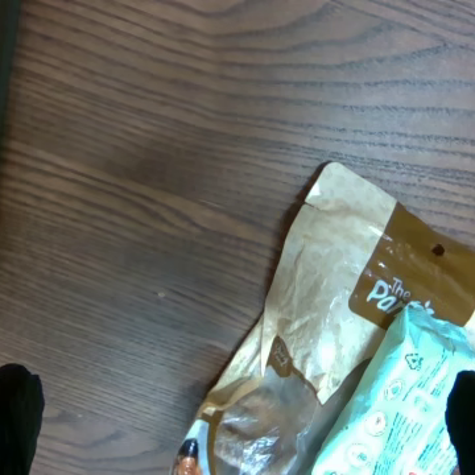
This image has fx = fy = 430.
The answer for where the teal-and-white plastic packet seen at [388, 436] is vertically in the image relative to the shiny crinkled plastic wrapper seen at [367, 263] is down.
The gripper is, relative to the teal-and-white plastic packet seen at [388, 436] in this image, on the left.
Looking at the gripper, you'd find the shiny crinkled plastic wrapper seen at [367, 263] off to the right in this shot.
